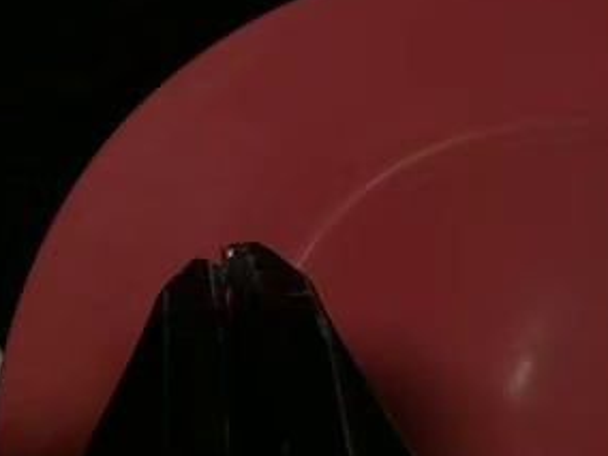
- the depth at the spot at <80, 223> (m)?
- Close to 0.137 m.
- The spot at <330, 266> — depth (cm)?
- The depth is 15.5 cm.
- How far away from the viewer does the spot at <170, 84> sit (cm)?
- Somewhere near 15.6 cm.
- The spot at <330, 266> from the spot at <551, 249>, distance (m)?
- I'd say 0.039 m.
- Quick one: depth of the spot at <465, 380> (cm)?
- Somewhere near 14.5 cm.
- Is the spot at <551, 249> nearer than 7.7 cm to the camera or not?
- No.
